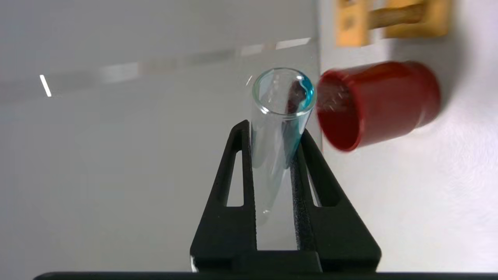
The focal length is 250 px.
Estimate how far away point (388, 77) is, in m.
0.224
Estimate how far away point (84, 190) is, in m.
0.388
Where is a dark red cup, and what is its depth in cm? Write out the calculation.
Location: (379, 98)
Endpoints: (373, 64), (384, 140)
Size in the image = √((384 − 373)² + (140 − 64)²) = 77 px
Actual size ≈ 7.3 cm
Depth = focal length × actual size ÷ size in the image = 250 × 7.3 ÷ 77 = 23.7 cm
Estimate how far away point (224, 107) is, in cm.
41.1
